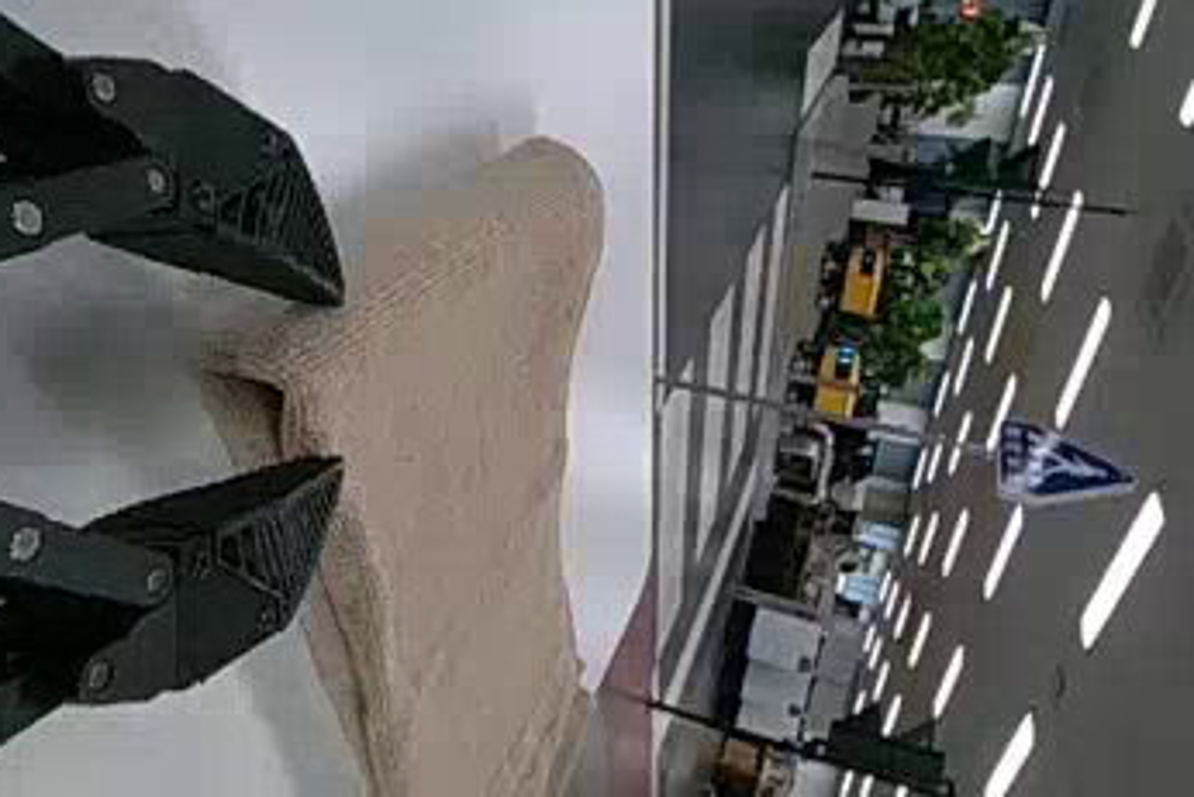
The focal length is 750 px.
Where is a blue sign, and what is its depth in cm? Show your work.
Pixel: (1050, 470)
Opposite edges: (999, 464), (1112, 464)
Size in pixels = 1112 - 999 = 113 px
True size ≈ 43.9 cm
Depth = focal length * true size / size in pixels = 750 * 43.9 / 113 = 291.4 cm
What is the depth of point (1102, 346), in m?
6.062
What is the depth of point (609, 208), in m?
0.468
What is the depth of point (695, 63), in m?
3.360
